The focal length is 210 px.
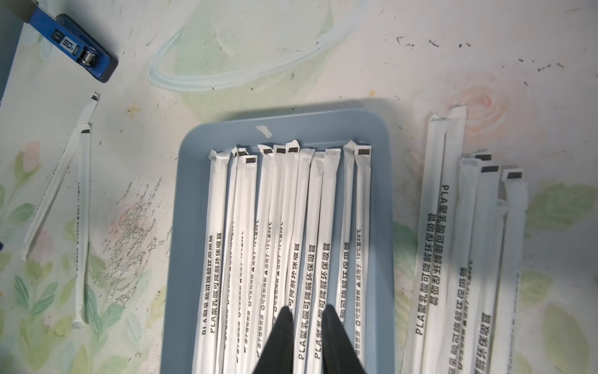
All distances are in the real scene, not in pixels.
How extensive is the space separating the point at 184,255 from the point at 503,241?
0.28 m

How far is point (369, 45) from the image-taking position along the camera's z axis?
212 mm

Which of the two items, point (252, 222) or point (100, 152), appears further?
point (100, 152)

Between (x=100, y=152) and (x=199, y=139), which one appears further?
(x=100, y=152)

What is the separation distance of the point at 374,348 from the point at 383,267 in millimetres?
61

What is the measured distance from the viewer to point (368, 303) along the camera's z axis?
17.7cm

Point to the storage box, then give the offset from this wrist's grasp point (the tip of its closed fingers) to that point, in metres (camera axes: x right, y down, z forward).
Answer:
(194,155), offset (-0.108, -0.085, 0.120)

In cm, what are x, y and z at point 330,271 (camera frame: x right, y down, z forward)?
(2.7, 6.5, 18.6)

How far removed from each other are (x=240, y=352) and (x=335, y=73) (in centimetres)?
26.8

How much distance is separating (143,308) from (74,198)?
0.594 feet

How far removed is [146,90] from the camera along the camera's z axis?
28.0 cm

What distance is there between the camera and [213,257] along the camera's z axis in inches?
8.36

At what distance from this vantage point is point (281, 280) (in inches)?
7.45

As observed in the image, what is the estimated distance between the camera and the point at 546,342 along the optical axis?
0.15 metres

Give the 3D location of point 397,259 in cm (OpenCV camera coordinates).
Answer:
(8.4, 5.4, 18.1)

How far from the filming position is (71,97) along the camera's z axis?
1.033ft

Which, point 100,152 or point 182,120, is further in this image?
point 100,152

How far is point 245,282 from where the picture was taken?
7.89 inches
